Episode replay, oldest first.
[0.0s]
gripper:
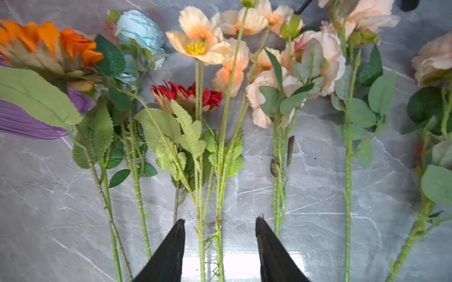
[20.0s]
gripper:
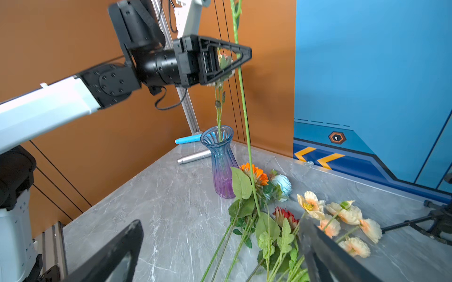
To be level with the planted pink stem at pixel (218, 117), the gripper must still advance sixteen inches.
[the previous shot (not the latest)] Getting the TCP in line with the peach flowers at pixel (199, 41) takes one inch left and four inches up.
